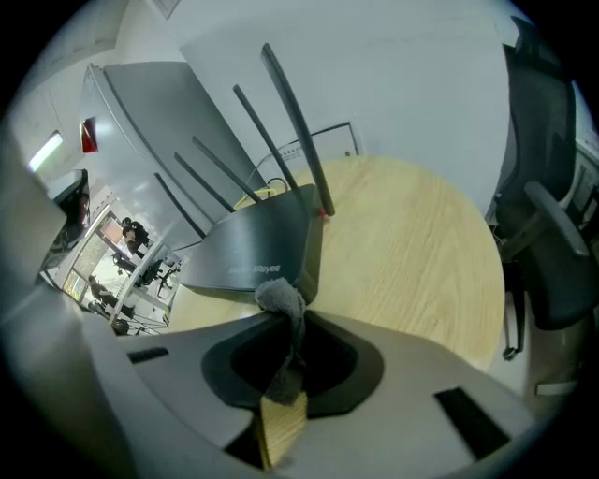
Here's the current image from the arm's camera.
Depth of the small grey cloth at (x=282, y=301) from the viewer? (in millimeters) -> 97 mm.
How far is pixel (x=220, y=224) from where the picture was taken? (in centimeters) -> 27.8 cm.
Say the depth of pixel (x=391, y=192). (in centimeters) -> 19.0 cm.
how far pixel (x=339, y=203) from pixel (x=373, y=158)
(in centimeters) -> 18.1 cm.
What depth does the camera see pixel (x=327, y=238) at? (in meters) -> 0.186 m.
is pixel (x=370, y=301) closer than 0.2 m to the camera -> Yes.
